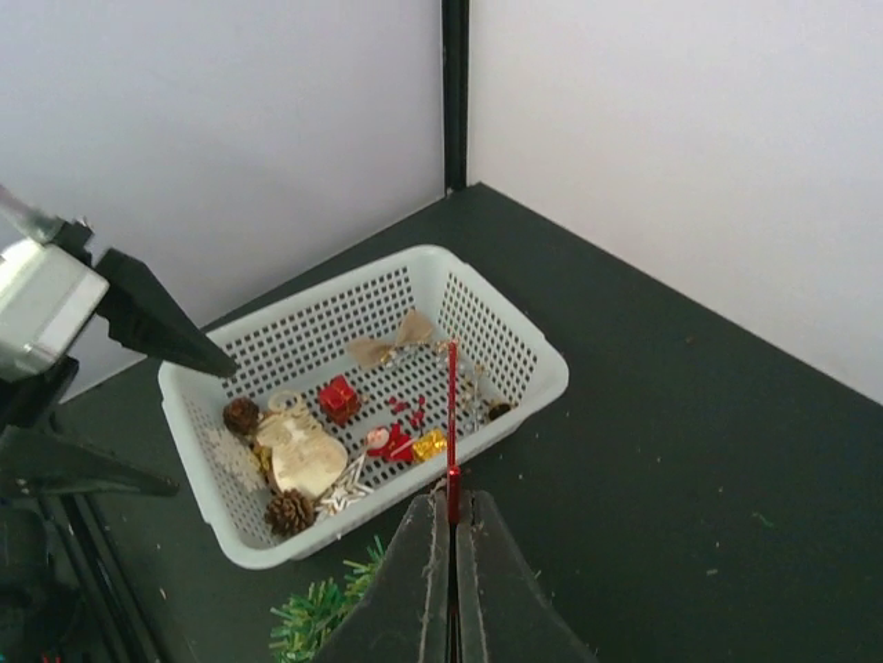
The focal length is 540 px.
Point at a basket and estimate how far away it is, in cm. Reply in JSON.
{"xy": [286, 346], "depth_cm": 61.3}
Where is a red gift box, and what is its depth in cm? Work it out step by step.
Position in the image: (338, 399)
Opposite edges: (325, 385), (352, 415)
Size in the image = sqrt((352 - 325)^2 + (415 - 385)^2) = 40 px
Physical size: about 4.4 cm
Distance from the camera = focal length * physical size / size in the image = 540 * 4.4 / 40 = 59.4 cm
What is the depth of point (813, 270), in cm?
59.3
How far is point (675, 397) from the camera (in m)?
0.624
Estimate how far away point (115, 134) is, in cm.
57.6
